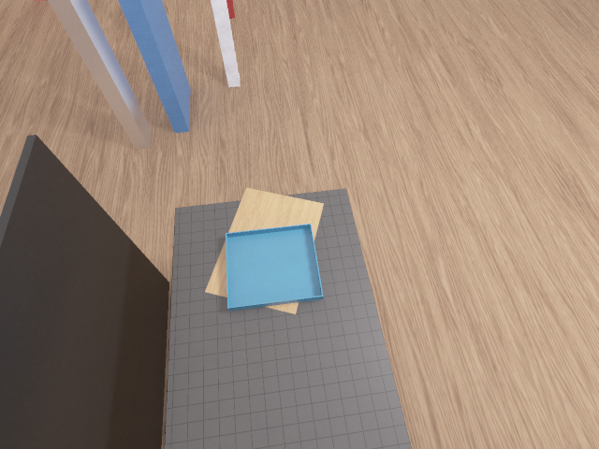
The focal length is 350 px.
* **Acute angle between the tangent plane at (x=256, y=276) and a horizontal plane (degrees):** 0
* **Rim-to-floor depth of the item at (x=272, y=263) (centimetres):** 2.4
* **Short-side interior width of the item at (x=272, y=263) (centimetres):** 22.7
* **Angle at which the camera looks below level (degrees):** 60
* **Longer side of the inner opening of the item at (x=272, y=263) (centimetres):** 25.5
